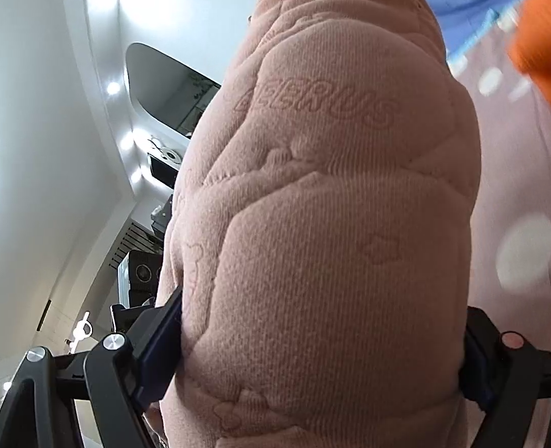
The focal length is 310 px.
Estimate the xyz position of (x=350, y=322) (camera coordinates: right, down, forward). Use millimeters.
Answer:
(16, 23, 67)

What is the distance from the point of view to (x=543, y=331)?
0.511ft

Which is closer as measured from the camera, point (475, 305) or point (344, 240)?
point (344, 240)

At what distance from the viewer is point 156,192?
14.368ft

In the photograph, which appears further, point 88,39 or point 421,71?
point 88,39

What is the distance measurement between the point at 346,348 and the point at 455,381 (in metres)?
0.041

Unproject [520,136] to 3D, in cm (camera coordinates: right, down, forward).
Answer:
(27.5, -9.5, 26.4)

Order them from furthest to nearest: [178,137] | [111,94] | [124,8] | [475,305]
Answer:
1. [178,137]
2. [111,94]
3. [124,8]
4. [475,305]

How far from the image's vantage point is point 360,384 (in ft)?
0.214

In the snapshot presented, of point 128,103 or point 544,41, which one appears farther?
point 128,103

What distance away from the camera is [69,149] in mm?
2533

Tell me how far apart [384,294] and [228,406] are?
49mm

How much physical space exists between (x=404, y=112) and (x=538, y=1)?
236mm

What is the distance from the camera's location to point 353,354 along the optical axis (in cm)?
6.6

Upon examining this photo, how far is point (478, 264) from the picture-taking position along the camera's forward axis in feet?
0.853

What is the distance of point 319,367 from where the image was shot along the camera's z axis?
66 mm

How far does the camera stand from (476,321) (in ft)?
0.267

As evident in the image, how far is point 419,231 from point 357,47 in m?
0.057

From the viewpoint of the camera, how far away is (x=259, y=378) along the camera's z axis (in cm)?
6.9

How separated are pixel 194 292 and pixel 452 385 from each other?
0.079m

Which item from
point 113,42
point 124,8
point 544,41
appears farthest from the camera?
point 113,42

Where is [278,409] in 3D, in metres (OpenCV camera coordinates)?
(-0.001, 0.045, 0.067)
